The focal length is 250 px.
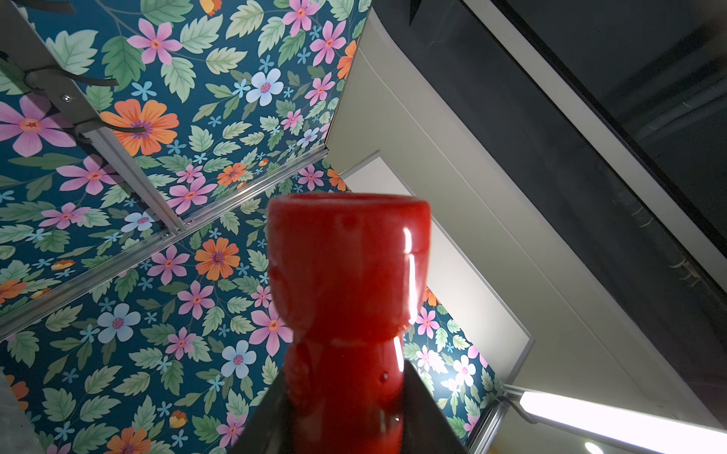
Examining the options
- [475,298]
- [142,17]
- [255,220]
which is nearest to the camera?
[142,17]

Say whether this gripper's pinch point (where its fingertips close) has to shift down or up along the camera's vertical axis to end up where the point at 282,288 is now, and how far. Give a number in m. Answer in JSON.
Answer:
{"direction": "up", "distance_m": 0.035}

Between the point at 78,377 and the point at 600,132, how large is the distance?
2033 mm

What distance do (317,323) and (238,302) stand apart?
0.77 metres

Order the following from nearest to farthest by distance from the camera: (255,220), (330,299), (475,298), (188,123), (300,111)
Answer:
1. (330,299)
2. (188,123)
3. (300,111)
4. (255,220)
5. (475,298)

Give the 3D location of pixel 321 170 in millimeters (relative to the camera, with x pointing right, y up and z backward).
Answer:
(-113, 201, -938)

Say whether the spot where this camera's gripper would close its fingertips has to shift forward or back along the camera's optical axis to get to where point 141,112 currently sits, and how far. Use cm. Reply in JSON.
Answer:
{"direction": "forward", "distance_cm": 31.1}

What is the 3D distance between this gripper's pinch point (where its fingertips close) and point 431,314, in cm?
88.8

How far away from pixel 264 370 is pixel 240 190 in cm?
50.6

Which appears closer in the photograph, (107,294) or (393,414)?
(393,414)

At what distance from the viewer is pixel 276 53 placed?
18.68 inches

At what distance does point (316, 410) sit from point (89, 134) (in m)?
0.47

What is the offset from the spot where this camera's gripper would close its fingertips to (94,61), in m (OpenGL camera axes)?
(-0.322, 0.247, -0.222)

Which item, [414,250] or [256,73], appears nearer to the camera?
[414,250]

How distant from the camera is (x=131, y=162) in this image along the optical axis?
0.43 metres

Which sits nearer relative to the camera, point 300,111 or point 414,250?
point 414,250

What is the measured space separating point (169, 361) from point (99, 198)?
41.4 centimetres

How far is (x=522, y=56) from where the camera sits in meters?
1.21

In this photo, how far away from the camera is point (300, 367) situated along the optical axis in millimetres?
72

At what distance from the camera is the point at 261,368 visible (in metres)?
0.71

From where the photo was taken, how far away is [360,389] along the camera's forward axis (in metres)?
0.07

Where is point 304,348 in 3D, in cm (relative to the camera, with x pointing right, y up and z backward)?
(-1.3, -3.1, -7.1)

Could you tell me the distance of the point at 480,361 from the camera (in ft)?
2.97

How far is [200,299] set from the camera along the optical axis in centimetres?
71.9

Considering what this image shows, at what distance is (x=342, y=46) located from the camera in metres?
0.56

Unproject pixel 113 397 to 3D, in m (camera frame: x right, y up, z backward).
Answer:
(-0.573, -0.381, -0.610)

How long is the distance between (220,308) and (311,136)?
55.6 centimetres
